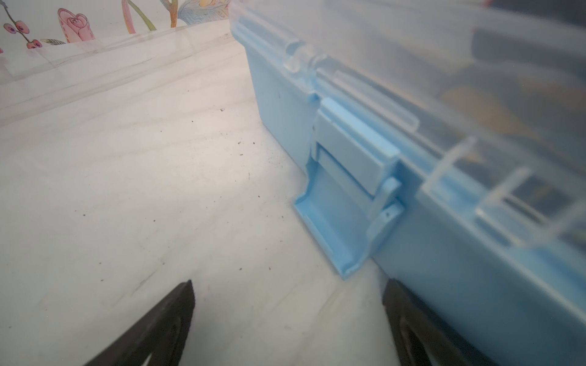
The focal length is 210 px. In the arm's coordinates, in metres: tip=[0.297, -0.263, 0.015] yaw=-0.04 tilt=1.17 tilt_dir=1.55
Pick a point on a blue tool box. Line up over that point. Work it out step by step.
Blue tool box: pixel (422, 102)
Spot straight below the gripper: (289, 300)
Error right in the image ≈ 0.038 m
Error up in the image ≈ 0.027 m
Image right, in the arm's axes = (cos(yaw), sin(yaw)) = (cos(-0.04), sin(-0.04)) = (0.999, -0.040)
Image up, in the arm's axes = (-sin(yaw), cos(yaw)) = (0.040, 0.999)
Move = error right × image right + error up × image up = 0.038 × (0.999, -0.040) + 0.027 × (0.040, 0.999) = (0.039, 0.025) m
New position = tip + move = (0.297, -0.263) + (0.039, 0.025) = (0.336, -0.238) m
Length of the move = √(0.039² + 0.025²) = 0.046 m
Lined up already (within 0.02 m)? 0.046 ≥ 0.02, so no
